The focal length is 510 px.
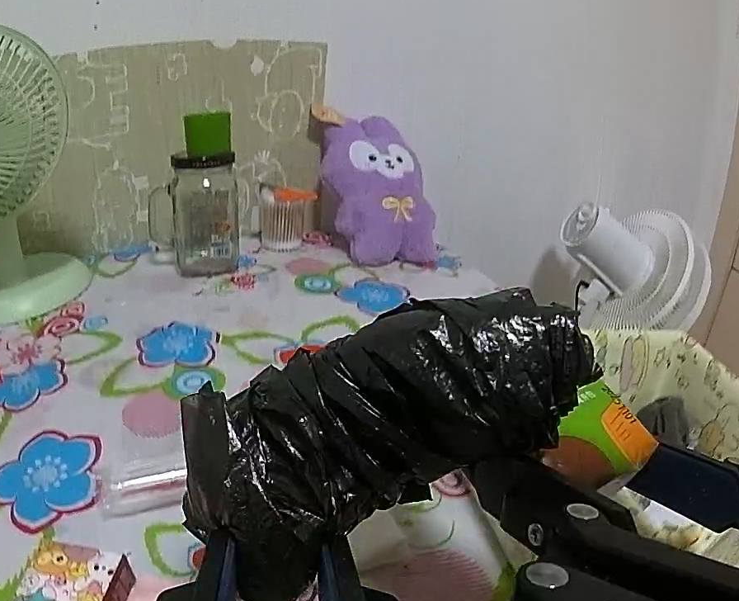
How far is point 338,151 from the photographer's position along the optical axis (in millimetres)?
653

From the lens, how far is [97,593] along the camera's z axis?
0.571ft

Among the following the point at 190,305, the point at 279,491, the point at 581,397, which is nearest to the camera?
the point at 279,491

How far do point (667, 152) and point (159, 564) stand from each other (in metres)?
1.20

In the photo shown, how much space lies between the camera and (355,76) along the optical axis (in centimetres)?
68.2

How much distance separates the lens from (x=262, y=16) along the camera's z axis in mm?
597

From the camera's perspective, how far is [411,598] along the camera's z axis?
22.5 cm

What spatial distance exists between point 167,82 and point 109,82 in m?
0.07

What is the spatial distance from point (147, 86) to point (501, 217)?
1.984ft

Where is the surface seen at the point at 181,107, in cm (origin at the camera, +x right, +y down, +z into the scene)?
(-23.0, -26.4, 60.5)

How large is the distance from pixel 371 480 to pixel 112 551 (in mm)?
202

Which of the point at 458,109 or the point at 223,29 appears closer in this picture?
the point at 223,29

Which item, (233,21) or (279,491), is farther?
(233,21)

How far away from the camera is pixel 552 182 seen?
89.4 centimetres

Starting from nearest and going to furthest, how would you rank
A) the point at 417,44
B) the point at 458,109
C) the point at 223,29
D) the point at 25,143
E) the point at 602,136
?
the point at 25,143 < the point at 223,29 < the point at 417,44 < the point at 458,109 < the point at 602,136

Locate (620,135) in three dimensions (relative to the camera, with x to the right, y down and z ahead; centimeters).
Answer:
(51.6, -35.5, 91.2)

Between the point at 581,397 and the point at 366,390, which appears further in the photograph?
the point at 581,397

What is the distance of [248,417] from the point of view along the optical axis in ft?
0.36

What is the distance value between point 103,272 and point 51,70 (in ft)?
0.91

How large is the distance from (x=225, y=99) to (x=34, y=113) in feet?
0.98

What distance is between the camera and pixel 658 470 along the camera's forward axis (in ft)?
0.43

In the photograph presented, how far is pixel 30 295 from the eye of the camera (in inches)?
17.99

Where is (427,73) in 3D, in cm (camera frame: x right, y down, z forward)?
(10.0, -34.7, 72.0)
